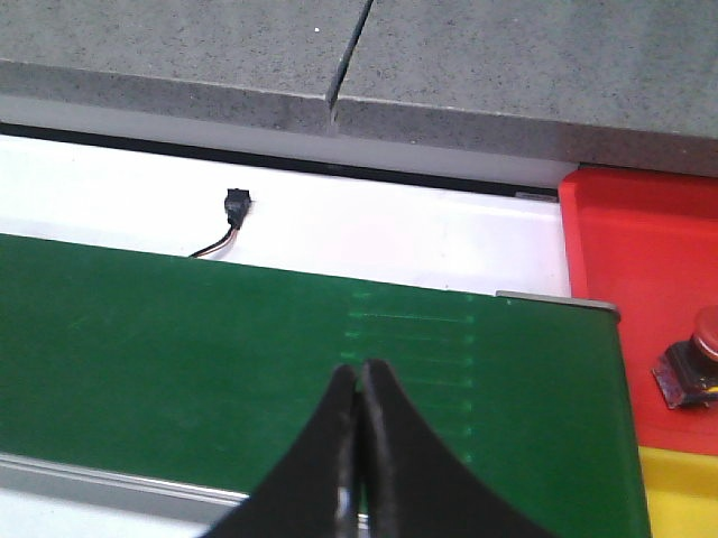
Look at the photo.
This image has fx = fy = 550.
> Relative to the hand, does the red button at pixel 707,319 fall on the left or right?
Right
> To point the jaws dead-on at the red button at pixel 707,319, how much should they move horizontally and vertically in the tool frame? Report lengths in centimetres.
21.2 cm to the right, then 8.7 cm down
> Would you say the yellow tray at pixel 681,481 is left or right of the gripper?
Right
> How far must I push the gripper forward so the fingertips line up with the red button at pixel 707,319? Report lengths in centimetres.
Roughly 21.2 cm
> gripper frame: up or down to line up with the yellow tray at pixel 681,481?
Down
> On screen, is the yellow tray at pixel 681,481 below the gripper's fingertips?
Yep
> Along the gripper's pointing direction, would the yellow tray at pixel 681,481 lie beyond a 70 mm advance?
Yep
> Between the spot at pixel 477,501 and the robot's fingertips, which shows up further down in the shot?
The spot at pixel 477,501
